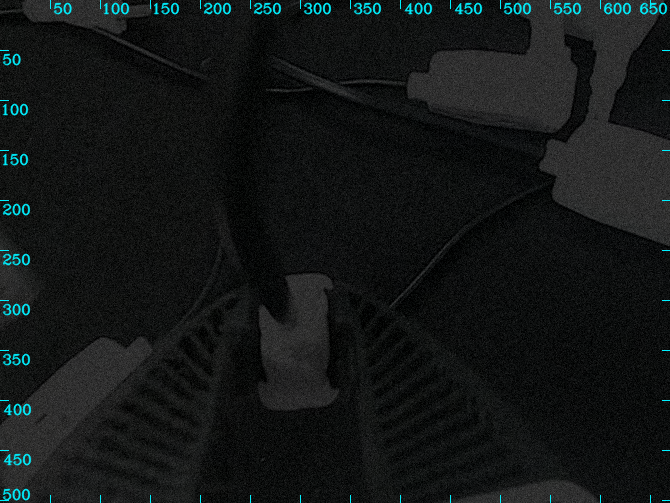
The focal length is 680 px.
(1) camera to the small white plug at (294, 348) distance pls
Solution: 5.0 inches
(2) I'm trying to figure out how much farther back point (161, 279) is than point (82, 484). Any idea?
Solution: 6.1 inches
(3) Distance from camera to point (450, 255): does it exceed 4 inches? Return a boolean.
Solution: True
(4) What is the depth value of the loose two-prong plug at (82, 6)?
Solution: 10.4 inches
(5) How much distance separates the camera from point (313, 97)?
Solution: 10.2 inches
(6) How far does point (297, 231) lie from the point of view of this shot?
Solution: 9.5 inches
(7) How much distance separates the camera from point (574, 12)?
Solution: 9.5 inches
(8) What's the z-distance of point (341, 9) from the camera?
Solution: 10.6 inches
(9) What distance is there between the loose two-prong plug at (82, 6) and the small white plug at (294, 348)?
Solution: 7.9 inches
